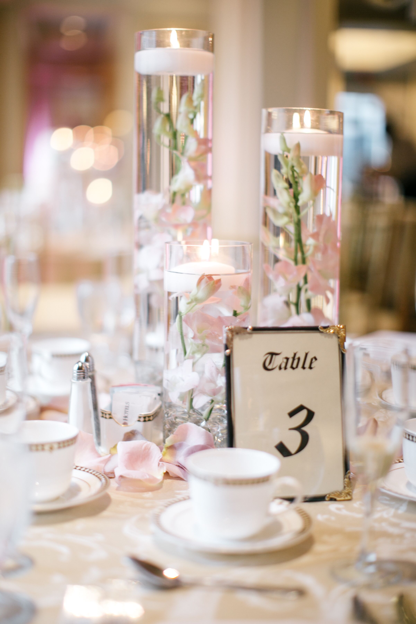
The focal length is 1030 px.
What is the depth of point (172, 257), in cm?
117.5
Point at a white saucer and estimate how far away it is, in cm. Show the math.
Position in the image: (261, 542)
Opposite edges: (153, 526), (307, 535)
Apparent size = √((307 - 153)² + (535 - 526)²) = 154 px
Actual size ≈ 14.5 cm
Distance from the camera = focal length × actual size / apparent size = 1030 × 14.5 / 154 = 97.0 cm
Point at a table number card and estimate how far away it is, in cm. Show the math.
Position in the image: (291, 402)
Opposite edges: (261, 327), (328, 498)
Apparent size = √((328 - 261)² + (498 - 327)²) = 184 px
Actual size ≈ 19.7 cm
Distance from the camera = focal length × actual size / apparent size = 1030 × 19.7 / 184 = 110.3 cm
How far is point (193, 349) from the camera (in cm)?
115.0
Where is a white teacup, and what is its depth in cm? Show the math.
Position in the image: (234, 490)
Opposite edges: (192, 499), (296, 479)
Apparent size = √((296 - 192)² + (499 - 479)²) = 106 px
Actual size ≈ 9.7 cm
Distance from the camera = focal length × actual size / apparent size = 1030 × 9.7 / 106 = 94.3 cm
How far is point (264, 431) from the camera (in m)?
1.089
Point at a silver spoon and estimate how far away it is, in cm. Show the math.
Position in the image: (183, 581)
Opposite edges: (129, 558), (303, 594)
Apparent size = √((303 - 129)² + (594 - 558)²) = 178 px
Actual size ≈ 15.7 cm
Distance from the camera = focal length × actual size / apparent size = 1030 × 15.7 / 178 = 90.8 cm
